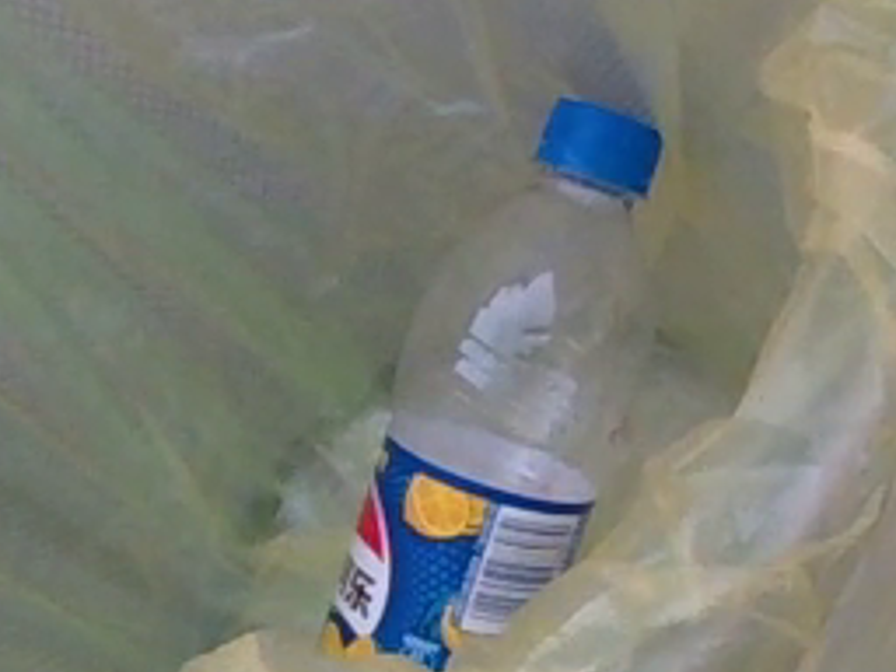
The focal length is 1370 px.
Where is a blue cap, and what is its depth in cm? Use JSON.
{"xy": [596, 145], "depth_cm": 33.8}
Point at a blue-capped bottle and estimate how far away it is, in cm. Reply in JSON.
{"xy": [526, 344], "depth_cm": 33.8}
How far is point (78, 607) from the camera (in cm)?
36.7
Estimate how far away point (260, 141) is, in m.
0.359
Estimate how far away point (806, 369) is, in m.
0.131
